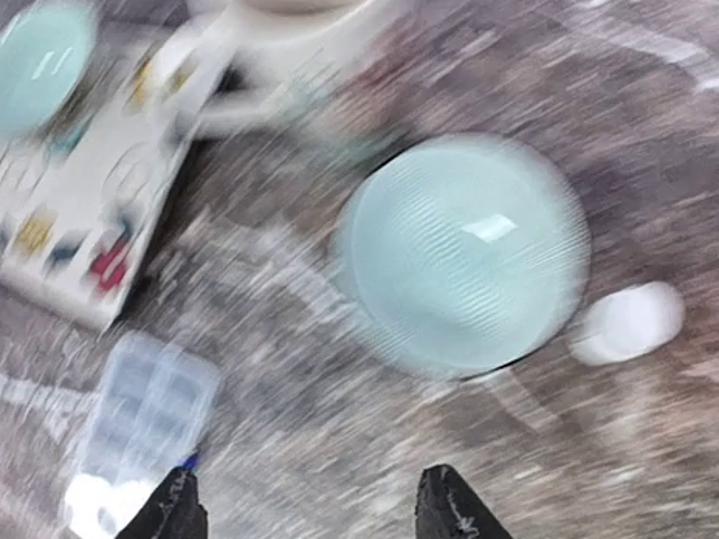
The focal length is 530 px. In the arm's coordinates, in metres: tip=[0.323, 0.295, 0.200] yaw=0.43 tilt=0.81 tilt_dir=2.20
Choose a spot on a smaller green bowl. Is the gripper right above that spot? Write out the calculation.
Smaller green bowl: at (36, 62)
Going straight down, the gripper lands at: (386, 435)
Error right in the image ≈ -0.243 m
Error up in the image ≈ 0.253 m
Image right, in the arm's axes = (cos(yaw), sin(yaw)) = (cos(0.43), sin(0.43)) = (0.909, 0.417)
Image up, in the arm's axes = (-sin(yaw), cos(yaw)) = (-0.417, 0.909)
Move = error right × image right + error up × image up = -0.243 × (0.909, 0.417) + 0.253 × (-0.417, 0.909) = (-0.326, 0.129) m
New position = tip + move = (0.323, 0.295) + (-0.326, 0.129) = (-0.003, 0.424) m
Distance to move = √((-0.326)² + 0.129²) = 0.351 m
Lined up (within 0.02 m)? 0.351 ≥ 0.02, so no
